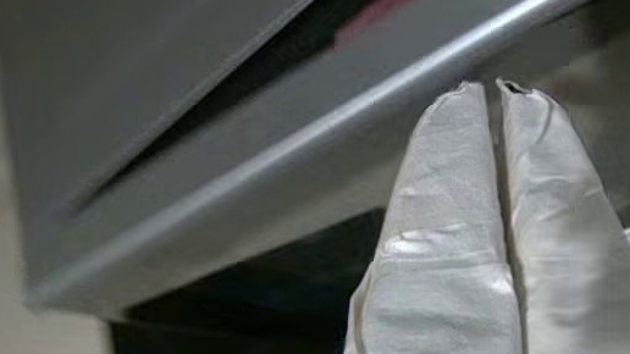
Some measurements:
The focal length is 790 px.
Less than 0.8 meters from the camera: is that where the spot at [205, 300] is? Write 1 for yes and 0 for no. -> 1
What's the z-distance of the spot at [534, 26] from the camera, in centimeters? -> 23.7 centimeters
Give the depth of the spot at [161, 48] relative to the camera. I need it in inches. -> 13.7 inches
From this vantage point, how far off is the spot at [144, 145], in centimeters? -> 34.0 centimeters
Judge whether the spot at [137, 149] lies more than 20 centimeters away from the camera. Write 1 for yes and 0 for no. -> 1
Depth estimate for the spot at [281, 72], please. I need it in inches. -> 11.8 inches
